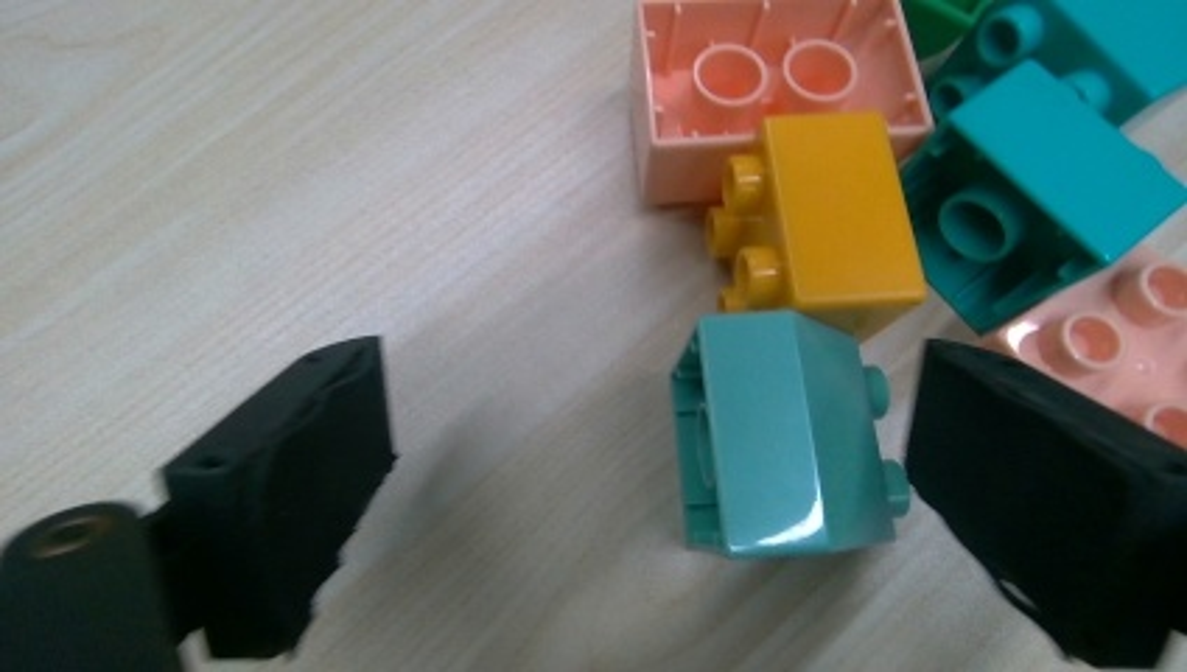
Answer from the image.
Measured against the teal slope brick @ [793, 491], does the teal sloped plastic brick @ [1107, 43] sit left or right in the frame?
Right.
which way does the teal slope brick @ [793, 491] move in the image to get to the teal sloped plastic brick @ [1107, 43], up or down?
Up.
